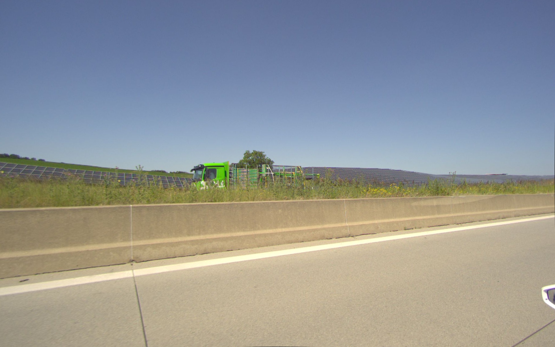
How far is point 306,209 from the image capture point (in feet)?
22.5

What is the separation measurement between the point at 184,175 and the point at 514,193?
4746cm

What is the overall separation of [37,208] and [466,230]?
9.92 metres

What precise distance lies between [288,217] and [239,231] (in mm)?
1248

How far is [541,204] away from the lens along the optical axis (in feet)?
46.2

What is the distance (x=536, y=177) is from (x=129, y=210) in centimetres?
2132

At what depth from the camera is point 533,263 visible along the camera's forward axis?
5132 millimetres

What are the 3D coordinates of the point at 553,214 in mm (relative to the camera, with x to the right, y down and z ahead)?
(11731, 1614, 12202)

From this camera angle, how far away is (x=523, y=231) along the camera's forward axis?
26.8 feet

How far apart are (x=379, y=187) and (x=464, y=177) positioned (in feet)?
25.7

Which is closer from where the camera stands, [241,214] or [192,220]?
[192,220]

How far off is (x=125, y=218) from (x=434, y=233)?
7.27 m

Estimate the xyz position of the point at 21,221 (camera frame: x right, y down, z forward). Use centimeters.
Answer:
(-382, 66, 421)

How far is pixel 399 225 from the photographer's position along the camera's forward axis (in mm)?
8435

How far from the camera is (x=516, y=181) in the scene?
16.4m

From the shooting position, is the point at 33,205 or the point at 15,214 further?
the point at 33,205

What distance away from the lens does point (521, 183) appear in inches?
554

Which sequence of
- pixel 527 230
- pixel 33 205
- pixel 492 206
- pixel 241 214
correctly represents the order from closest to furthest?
pixel 33 205 < pixel 241 214 < pixel 527 230 < pixel 492 206

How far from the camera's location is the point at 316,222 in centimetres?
698

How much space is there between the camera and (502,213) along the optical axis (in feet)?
38.9

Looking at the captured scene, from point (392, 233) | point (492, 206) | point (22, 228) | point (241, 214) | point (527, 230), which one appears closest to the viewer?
point (22, 228)

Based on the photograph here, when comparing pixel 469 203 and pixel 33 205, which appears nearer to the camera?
pixel 33 205

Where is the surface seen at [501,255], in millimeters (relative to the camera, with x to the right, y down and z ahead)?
(4365, 1506, 5610)
